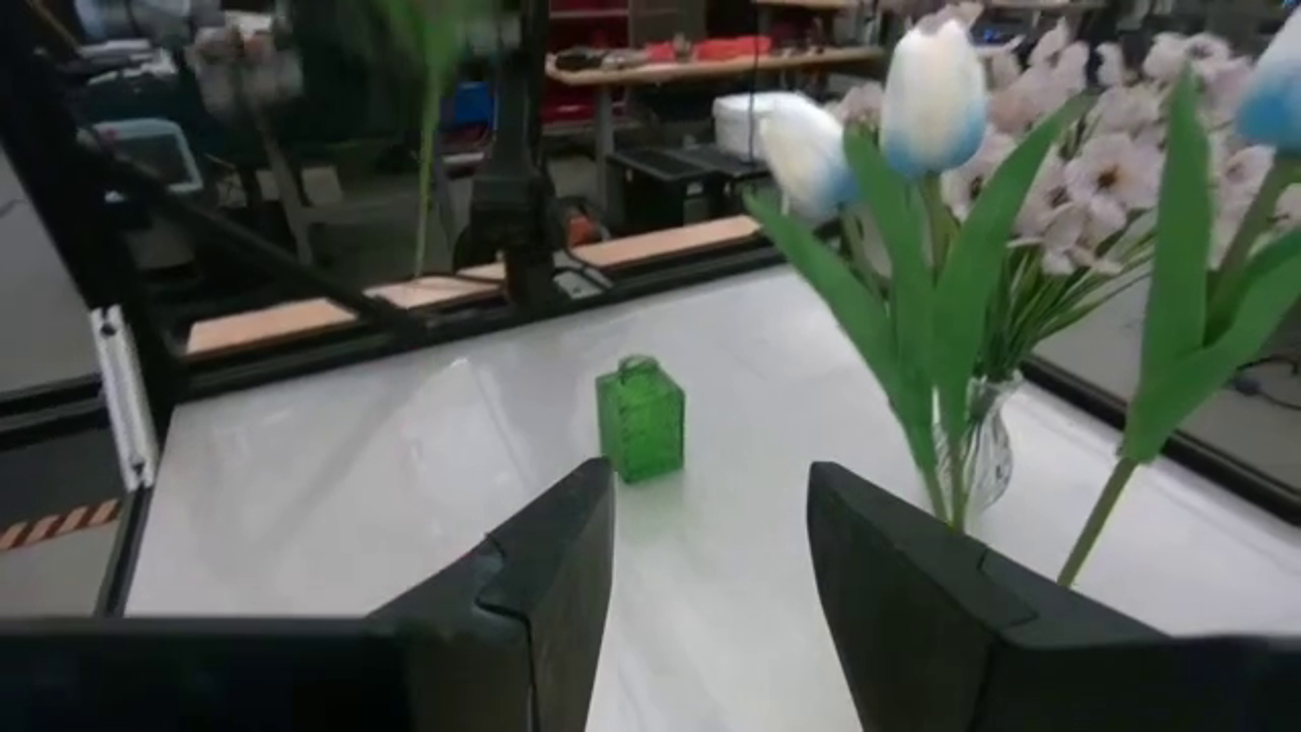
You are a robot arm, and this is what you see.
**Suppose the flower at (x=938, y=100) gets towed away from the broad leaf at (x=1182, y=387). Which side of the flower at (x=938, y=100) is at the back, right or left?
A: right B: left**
A

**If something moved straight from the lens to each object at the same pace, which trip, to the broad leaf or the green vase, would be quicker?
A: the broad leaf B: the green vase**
A

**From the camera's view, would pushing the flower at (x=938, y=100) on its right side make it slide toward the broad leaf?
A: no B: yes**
A

